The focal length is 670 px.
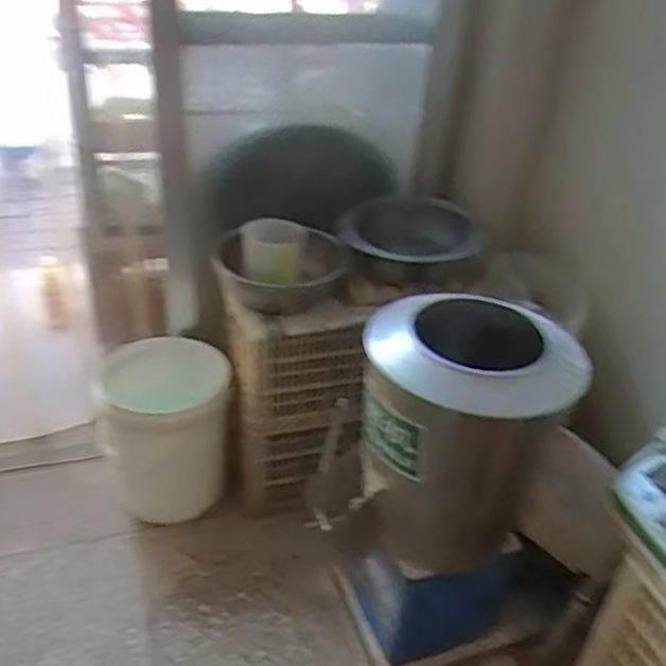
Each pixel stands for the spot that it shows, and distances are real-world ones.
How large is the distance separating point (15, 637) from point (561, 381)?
3.933 ft

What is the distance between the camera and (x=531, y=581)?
1380mm

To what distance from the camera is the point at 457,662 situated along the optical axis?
140.7 cm

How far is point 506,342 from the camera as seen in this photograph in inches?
48.11

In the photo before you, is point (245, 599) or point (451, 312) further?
point (245, 599)

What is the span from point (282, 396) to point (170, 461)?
0.31 meters

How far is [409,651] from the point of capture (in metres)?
1.38

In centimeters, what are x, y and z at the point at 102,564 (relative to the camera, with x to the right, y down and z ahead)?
(-52.9, 53.2, 154.5)

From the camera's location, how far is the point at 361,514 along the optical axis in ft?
3.96

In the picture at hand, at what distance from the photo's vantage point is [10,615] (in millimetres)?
1429

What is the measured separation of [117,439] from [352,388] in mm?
562

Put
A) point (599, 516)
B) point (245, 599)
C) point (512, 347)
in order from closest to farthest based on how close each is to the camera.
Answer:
point (512, 347) < point (599, 516) < point (245, 599)

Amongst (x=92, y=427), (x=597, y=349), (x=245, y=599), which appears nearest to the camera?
(x=245, y=599)

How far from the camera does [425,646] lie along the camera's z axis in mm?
1387

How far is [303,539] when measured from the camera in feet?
5.41

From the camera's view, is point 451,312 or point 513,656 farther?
point 513,656

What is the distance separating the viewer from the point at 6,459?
1.84 metres

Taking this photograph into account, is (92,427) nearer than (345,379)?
No

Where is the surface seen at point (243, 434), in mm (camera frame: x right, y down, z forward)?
(-218, 246, 1637)

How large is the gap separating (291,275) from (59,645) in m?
0.90

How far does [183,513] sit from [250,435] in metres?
0.27

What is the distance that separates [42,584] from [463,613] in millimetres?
926

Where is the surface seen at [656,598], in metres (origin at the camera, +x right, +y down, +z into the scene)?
(0.457, 0.375, 0.950)
